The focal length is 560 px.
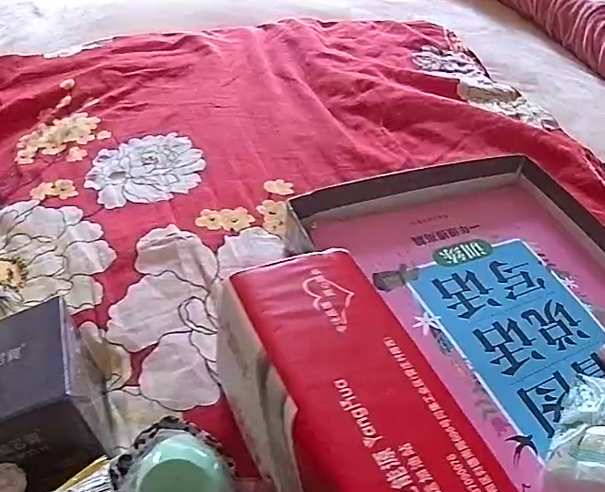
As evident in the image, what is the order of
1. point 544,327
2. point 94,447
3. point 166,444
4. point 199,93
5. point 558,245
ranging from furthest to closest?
1. point 199,93
2. point 558,245
3. point 544,327
4. point 94,447
5. point 166,444

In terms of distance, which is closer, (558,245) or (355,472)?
(355,472)

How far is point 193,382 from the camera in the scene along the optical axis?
0.310 meters

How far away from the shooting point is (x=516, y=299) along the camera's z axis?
37.1 cm

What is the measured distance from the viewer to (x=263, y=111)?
552 mm

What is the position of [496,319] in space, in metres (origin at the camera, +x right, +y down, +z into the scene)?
(0.130, 0.047, 0.357)

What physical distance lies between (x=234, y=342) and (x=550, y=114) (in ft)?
1.740

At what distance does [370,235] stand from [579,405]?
0.192m

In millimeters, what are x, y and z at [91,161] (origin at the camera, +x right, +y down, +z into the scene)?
(-196, -84, 491)

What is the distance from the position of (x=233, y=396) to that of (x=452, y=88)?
46.2cm

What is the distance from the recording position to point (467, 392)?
313 mm

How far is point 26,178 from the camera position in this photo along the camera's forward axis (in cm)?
47.3

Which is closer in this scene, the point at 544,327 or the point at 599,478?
the point at 599,478

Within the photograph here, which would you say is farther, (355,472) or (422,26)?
(422,26)

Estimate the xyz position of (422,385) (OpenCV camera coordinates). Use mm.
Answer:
(49, 58, 224)

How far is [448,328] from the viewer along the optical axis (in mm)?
350

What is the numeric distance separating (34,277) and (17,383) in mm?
153

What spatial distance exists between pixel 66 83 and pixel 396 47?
1.319ft

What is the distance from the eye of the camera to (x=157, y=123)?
1.762 ft

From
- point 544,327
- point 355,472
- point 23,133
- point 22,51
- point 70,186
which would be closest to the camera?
point 355,472

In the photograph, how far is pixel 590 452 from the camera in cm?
25.0

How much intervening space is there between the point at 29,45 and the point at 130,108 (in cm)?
30.9

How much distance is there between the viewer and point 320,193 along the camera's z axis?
40.2 centimetres
